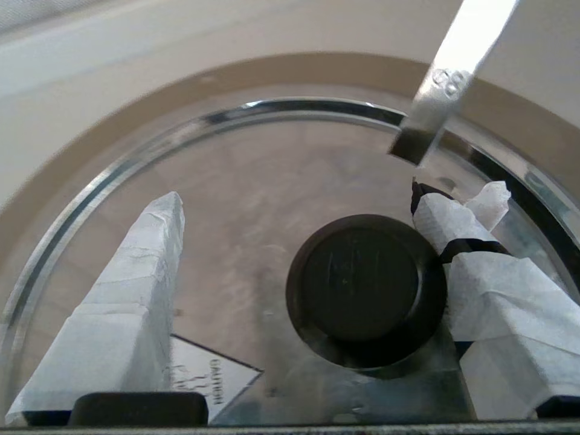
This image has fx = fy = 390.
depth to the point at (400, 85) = 8 inches
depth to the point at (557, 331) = 3 inches
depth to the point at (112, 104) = 8 inches
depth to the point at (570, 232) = 6 inches
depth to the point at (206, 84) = 8 inches
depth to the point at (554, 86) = 8 inches
